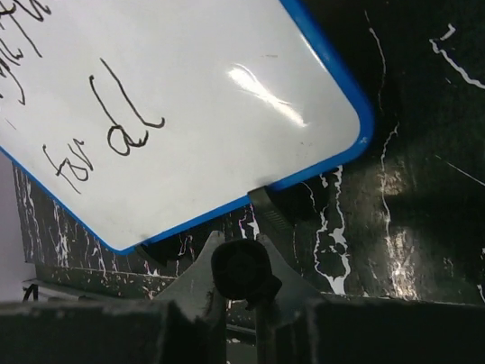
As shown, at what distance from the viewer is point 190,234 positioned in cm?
30.1

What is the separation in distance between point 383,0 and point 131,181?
191 millimetres

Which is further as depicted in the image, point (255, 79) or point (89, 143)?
point (89, 143)

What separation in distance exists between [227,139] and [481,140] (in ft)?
0.380

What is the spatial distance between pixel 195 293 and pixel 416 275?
13.0 cm

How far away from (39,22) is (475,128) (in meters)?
0.226

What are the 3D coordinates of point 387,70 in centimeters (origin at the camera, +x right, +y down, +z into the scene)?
(7.1, -5.5, 17.4)

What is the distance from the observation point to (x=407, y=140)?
0.555 ft

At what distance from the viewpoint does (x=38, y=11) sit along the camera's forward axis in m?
0.193

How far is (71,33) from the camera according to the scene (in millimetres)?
192

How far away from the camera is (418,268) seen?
6.63 inches

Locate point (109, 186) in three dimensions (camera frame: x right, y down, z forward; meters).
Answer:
(-0.103, 0.004, 0.275)

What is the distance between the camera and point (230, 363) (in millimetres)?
272

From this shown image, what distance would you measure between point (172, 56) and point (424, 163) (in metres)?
0.129

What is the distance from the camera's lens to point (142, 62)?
18.1 cm

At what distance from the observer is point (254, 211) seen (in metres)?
0.246

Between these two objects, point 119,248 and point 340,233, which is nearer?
point 340,233

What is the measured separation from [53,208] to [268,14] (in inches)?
20.97

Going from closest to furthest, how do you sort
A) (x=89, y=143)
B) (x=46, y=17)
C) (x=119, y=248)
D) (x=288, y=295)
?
1. (x=288, y=295)
2. (x=46, y=17)
3. (x=89, y=143)
4. (x=119, y=248)

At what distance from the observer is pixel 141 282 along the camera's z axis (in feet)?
1.230

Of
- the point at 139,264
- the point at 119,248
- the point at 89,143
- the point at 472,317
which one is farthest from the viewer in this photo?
the point at 139,264

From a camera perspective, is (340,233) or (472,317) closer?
(472,317)

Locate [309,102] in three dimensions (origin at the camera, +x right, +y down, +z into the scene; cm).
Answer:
(2.9, -3.4, 15.3)
